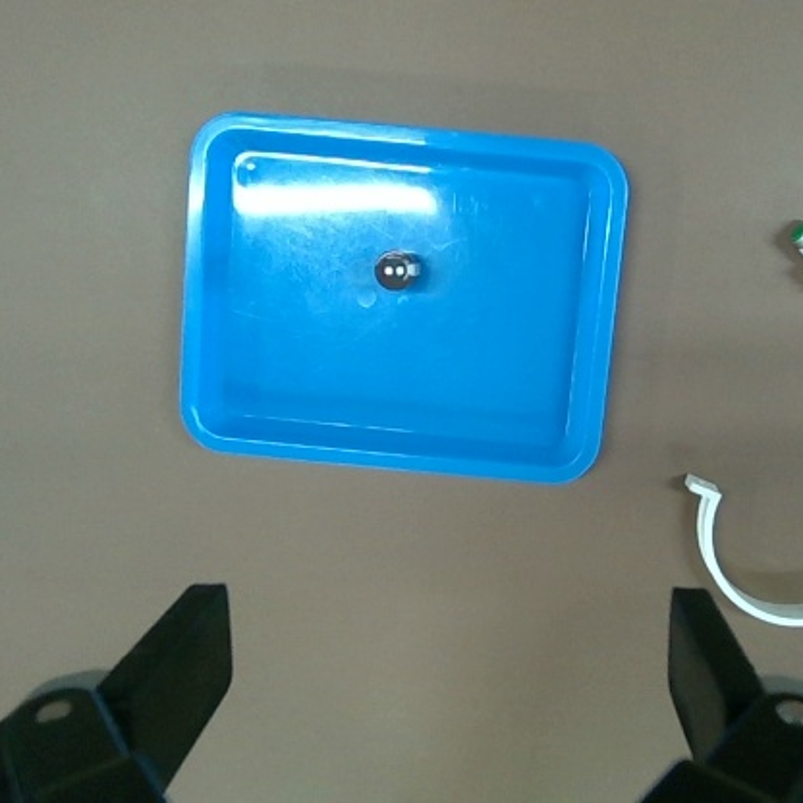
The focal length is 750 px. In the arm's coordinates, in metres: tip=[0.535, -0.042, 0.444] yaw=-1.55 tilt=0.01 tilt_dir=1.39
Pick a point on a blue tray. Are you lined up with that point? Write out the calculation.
Blue tray: at (454, 354)
Going straight down, the gripper lands at: (491, 377)
Offset right in the image ≈ -0.030 m
Offset up in the image ≈ 0.020 m
Image right, in the arm's axes = (cos(yaw), sin(yaw)) = (cos(-1.55), sin(-1.55)) = (0.021, -1.000)
Image up, in the arm's axes = (-sin(yaw), cos(yaw)) = (1.000, 0.021)
Move = offset right · image right + offset up · image up = -0.030 · (0.021, -1.000) + 0.020 · (1.000, 0.021) = (0.019, 0.030) m
Goal = tip + move = (0.535, -0.042) + (0.019, 0.030) = (0.554, -0.012) m
Distance to move = √(0.019² + 0.030²) = 0.036 m
Lined up (within 0.02 m)? 0.036 ≥ 0.02, so no
